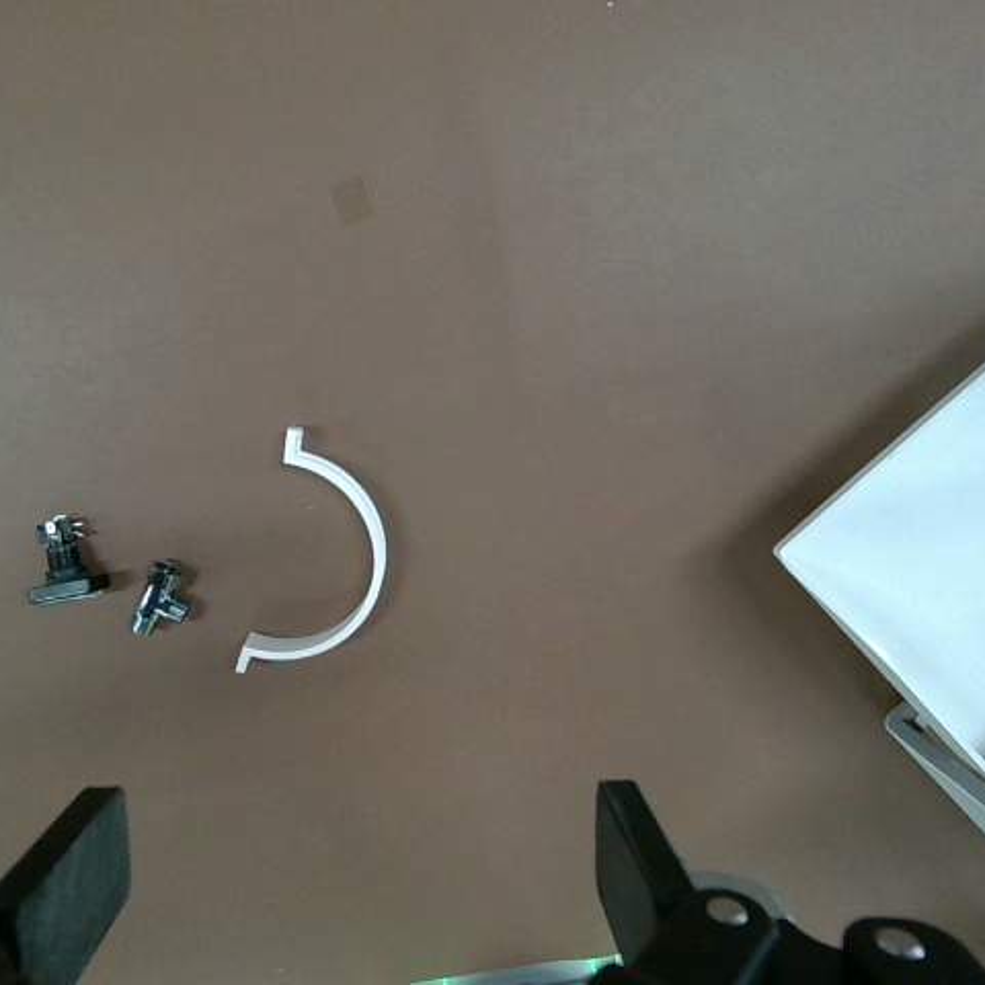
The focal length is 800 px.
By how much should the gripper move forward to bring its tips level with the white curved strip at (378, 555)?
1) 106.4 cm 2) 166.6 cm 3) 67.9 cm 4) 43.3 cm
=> 4
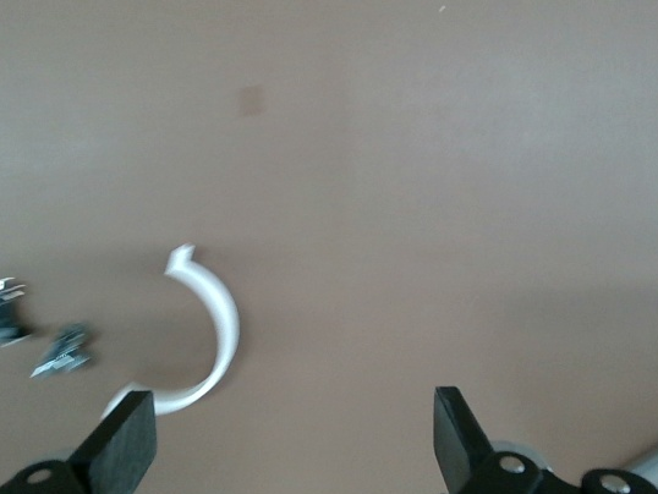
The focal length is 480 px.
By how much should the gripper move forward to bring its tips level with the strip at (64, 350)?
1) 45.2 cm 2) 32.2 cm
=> 2
